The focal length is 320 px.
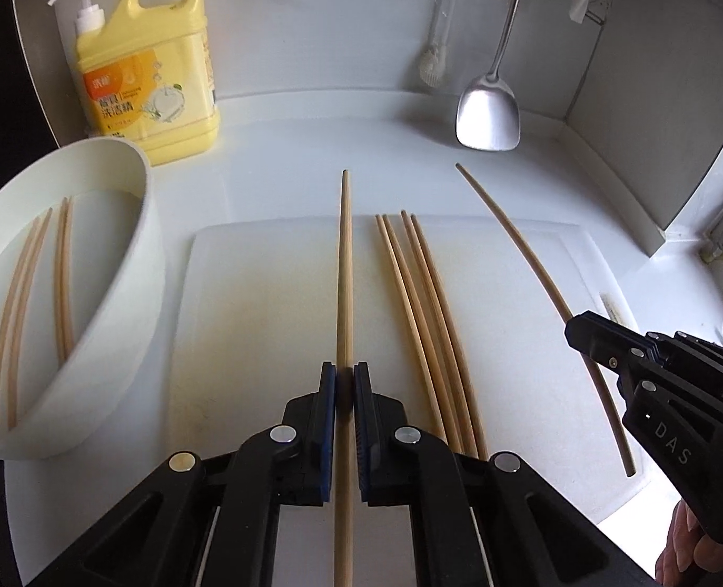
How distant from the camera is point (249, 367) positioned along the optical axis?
0.179 metres

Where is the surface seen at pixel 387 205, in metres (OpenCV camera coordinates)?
(0.024, -0.079, 0.281)

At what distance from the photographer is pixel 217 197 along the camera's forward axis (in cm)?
26.7

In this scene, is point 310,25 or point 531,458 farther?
point 310,25

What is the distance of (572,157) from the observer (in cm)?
42.0

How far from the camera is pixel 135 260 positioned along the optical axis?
5.43 inches

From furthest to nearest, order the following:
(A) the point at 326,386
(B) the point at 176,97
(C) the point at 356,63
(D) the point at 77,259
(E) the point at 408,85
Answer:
(E) the point at 408,85 > (C) the point at 356,63 > (B) the point at 176,97 > (D) the point at 77,259 > (A) the point at 326,386

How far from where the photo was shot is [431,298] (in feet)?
0.694

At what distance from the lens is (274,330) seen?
194mm

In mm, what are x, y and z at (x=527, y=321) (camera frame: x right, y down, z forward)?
(124, 21, 218)

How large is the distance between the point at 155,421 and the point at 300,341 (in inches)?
4.23

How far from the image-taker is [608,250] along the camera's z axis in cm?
30.0

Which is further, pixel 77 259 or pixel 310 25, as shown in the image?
pixel 310 25

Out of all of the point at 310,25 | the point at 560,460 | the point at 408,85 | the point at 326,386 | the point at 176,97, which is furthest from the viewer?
the point at 408,85

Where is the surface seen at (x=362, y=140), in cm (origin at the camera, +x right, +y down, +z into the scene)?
(0.3, -17.6, 34.2)

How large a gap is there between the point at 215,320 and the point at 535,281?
24.4cm

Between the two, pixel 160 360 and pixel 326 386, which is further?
pixel 160 360

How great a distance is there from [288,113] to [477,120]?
0.759ft

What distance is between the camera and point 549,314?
0.224 m

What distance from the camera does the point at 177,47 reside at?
0.192m

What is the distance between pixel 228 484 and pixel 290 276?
6.71 inches

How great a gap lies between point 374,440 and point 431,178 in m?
0.292

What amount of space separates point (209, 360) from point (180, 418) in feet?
0.132
